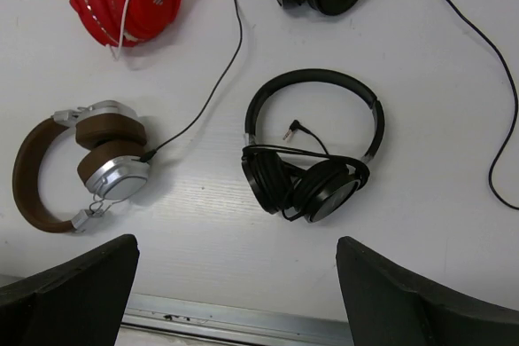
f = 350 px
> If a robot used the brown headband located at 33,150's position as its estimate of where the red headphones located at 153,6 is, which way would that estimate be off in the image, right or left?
left
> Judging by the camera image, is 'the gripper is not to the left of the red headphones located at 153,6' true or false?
true
